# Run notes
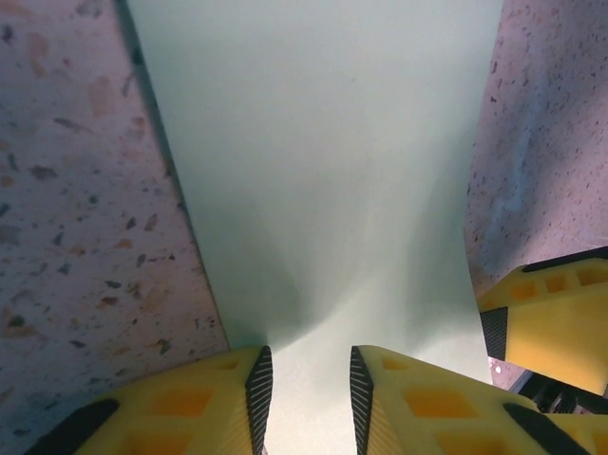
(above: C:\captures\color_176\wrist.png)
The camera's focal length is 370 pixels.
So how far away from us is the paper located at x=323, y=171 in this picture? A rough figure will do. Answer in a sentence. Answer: In camera coordinates, the paper located at x=323, y=171 has a depth of 8 centimetres.
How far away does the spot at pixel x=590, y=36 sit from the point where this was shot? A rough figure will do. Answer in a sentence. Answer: The distance between the lens and the spot at pixel x=590, y=36 is 15 centimetres.
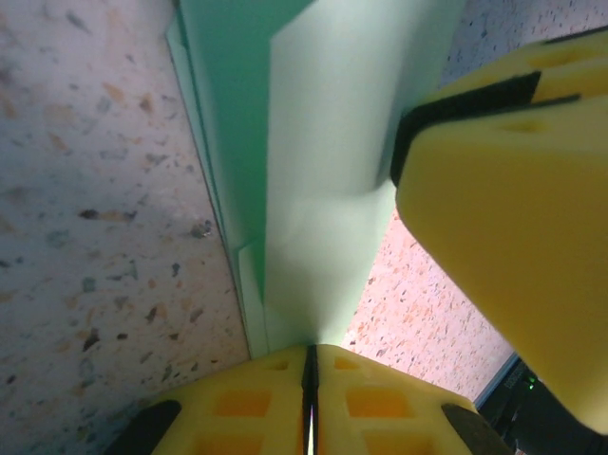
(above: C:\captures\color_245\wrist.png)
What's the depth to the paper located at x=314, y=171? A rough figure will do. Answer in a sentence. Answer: The paper located at x=314, y=171 sits 7 centimetres from the camera.
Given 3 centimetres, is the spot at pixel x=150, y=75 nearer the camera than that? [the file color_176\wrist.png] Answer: no
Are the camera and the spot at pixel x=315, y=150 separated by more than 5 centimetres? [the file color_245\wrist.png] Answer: yes
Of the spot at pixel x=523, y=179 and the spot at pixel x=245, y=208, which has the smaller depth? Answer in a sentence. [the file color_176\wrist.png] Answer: In the depth comparison of the spot at pixel x=523, y=179 and the spot at pixel x=245, y=208, the closer one is the spot at pixel x=245, y=208.
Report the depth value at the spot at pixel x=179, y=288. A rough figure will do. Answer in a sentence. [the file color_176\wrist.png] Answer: The spot at pixel x=179, y=288 sits 7 centimetres from the camera.
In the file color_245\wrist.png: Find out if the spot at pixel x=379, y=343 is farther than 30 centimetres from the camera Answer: no
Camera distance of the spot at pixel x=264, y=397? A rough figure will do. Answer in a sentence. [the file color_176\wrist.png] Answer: Seen from the camera, the spot at pixel x=264, y=397 lies at a depth of 9 centimetres.
